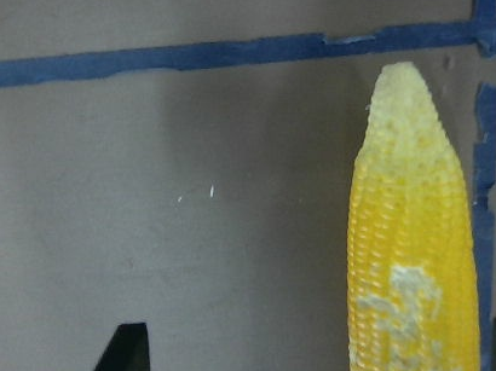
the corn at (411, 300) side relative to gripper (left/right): Right
